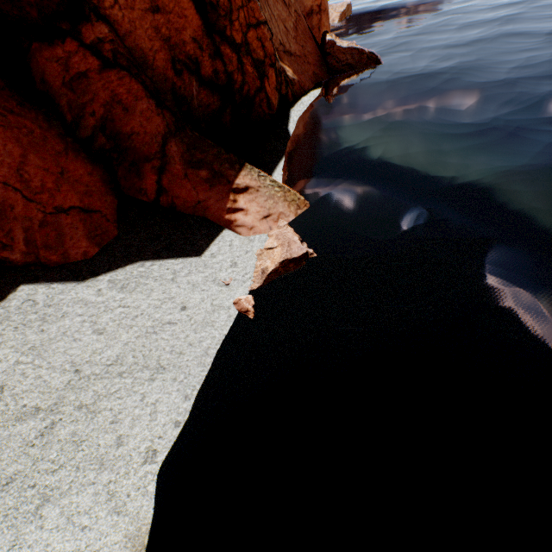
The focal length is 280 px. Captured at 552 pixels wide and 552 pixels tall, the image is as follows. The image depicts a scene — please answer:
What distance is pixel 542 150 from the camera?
12.2m

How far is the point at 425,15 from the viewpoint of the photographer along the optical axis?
124ft

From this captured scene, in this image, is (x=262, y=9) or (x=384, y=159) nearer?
(x=384, y=159)

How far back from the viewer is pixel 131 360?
7.52m

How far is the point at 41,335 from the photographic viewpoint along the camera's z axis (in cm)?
748

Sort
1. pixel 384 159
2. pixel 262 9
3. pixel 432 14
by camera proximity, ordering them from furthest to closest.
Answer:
pixel 432 14 > pixel 262 9 > pixel 384 159

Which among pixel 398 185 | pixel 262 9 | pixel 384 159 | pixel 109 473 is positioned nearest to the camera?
pixel 109 473

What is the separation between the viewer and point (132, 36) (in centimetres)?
1178

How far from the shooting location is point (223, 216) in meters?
11.1

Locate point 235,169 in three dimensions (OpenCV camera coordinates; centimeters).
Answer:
(-179, -466, 1208)

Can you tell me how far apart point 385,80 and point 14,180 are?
25.0 m

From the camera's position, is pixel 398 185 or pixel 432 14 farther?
pixel 432 14

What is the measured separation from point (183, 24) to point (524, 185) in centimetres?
1674

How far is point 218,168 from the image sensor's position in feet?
39.0

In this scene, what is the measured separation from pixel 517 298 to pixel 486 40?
1212 inches

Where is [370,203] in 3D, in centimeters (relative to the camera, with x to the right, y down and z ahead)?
(397, -303, 1159)

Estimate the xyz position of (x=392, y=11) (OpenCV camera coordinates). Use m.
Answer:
(18.82, -42.89, 44.78)

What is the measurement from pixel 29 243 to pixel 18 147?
10.9 feet

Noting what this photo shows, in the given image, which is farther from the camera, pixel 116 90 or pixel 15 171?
pixel 116 90

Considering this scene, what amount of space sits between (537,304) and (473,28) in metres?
36.9

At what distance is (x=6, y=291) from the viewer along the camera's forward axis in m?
7.92

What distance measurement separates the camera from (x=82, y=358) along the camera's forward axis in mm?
7324

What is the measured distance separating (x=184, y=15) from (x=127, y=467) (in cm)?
1809
